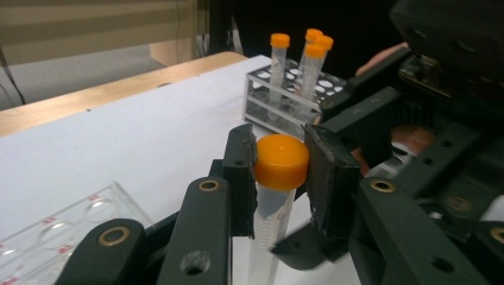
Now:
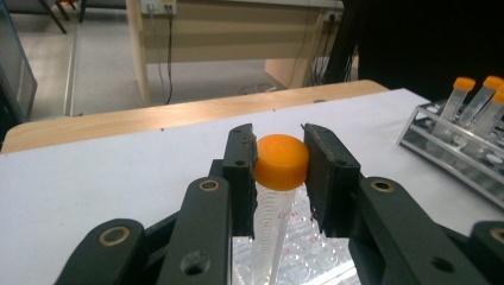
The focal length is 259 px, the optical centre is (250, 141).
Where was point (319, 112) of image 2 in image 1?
[154, 100]
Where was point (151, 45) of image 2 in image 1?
out of view
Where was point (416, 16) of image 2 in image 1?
out of view
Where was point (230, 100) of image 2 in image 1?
[32, 106]
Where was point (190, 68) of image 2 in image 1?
[56, 67]
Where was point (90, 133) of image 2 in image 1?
out of view
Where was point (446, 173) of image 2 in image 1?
hidden
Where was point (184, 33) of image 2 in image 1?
[16, 24]
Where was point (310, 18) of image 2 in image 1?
out of view
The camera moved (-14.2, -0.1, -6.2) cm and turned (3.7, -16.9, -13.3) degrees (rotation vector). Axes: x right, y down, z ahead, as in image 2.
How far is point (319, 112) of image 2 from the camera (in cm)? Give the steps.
Same point in image 1: (154, 100)
Lens distortion: small
Corrected for the turn = (154, 100) rotated by (-3.7, 16.9, 13.3) degrees = (243, 108)
Parallax in x = 243 - 319 = -76 px
Pixels from centre = 243 - 250 = -7 px
Depth = (focal length · move right - pixels from centre · move ahead) / parallax = (259 · (-14.2) - (-7) · (-6.2)) / (-76) = (-3677.8 - 43.4) / (-76) = -3721.2 / (-76) = 49.0 cm
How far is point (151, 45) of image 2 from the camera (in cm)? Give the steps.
Same point in image 1: out of view, so can't triangulate
Depth ≈ 139.3 cm
